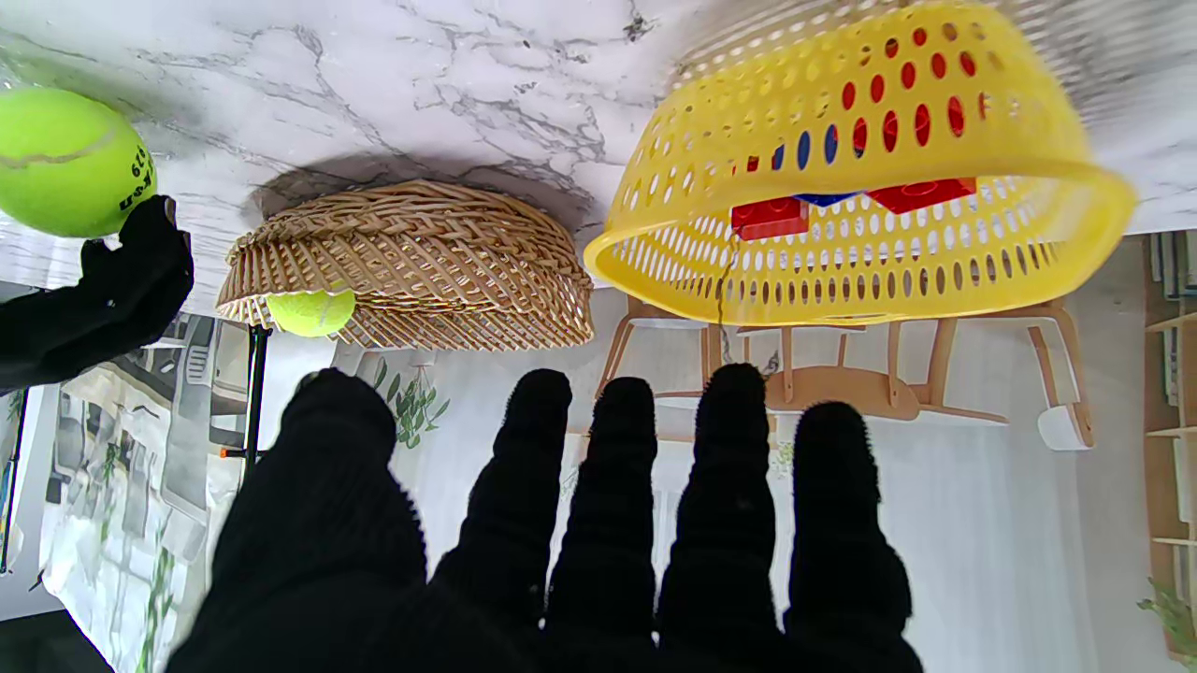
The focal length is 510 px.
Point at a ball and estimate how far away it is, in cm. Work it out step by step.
Pixel: (77, 164)
Edge pixels: (78, 95), (78, 236)
Size in the image = 236 - 95 = 141 px
Actual size ≈ 6.1 cm
Depth = focal length · actual size / size in the image = 510 · 6.1 / 141 = 22.1 cm
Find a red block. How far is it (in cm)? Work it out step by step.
Pixel: (767, 218)
Edge pixels: (731, 223), (808, 213)
Size in the image = √((808 - 731)² + (223 - 213)²) = 78 px
Actual size ≈ 3.4 cm
Depth = focal length · actual size / size in the image = 510 · 3.4 / 78 = 22.2 cm
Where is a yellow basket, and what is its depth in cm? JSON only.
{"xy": [983, 253], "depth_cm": 22.6}
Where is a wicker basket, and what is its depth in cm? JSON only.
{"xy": [454, 260], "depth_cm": 27.3}
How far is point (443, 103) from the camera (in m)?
0.219
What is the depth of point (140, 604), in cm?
166.3
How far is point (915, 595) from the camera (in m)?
0.546
